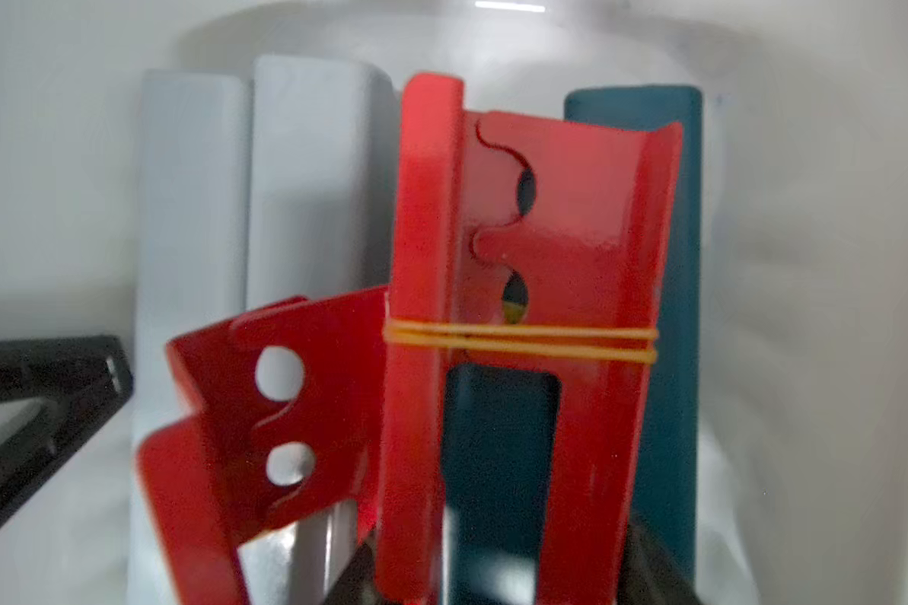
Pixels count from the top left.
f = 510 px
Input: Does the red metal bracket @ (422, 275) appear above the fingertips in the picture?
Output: yes
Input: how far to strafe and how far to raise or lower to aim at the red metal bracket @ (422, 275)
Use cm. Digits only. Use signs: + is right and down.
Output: (-1.3, -5.3)
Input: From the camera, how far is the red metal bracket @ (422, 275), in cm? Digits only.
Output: 7.3
